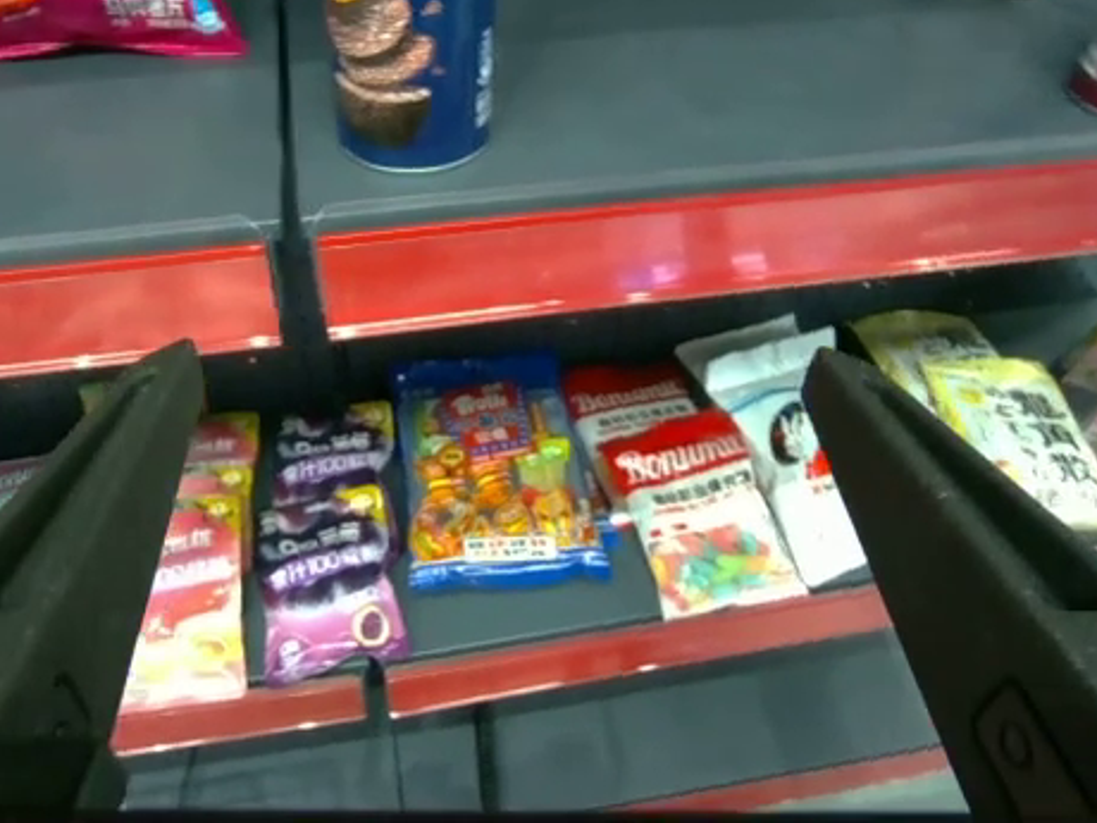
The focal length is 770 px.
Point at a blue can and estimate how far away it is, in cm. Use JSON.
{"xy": [406, 10], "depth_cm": 26.0}
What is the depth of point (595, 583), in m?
0.64
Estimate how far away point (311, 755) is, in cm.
92.8
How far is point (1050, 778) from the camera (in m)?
0.08
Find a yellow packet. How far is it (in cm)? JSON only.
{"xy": [1000, 397], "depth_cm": 74.8}
